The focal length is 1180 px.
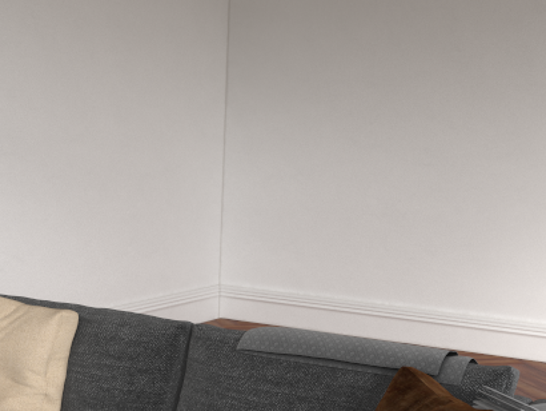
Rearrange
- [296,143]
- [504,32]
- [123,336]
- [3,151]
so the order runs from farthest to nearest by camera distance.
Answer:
[296,143], [504,32], [3,151], [123,336]

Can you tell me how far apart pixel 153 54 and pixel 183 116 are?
53cm

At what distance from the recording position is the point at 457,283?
25.1ft

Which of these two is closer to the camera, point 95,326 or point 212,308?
point 95,326

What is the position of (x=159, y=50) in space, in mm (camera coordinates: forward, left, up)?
(7623, 718, 975)

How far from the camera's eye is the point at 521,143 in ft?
24.3

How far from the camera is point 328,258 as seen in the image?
8.08 meters

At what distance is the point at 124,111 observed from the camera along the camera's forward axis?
24.1 ft

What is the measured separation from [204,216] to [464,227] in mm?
1828

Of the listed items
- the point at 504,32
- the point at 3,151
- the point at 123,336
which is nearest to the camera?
the point at 123,336

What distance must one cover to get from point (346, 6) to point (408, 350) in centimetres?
472

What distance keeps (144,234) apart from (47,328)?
3686 mm

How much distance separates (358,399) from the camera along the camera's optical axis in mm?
3517

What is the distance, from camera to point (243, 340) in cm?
376

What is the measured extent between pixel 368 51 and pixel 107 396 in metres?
4.45

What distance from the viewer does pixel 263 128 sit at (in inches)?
325

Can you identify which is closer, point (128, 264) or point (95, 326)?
point (95, 326)

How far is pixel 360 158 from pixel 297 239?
0.73 m

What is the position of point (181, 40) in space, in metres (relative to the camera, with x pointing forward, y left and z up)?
(7.85, 0.59, 1.06)

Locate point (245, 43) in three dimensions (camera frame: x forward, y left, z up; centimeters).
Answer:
(830, 19, 111)

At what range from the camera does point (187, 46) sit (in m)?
7.91

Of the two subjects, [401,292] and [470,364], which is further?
[401,292]

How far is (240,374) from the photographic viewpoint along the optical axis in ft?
12.2
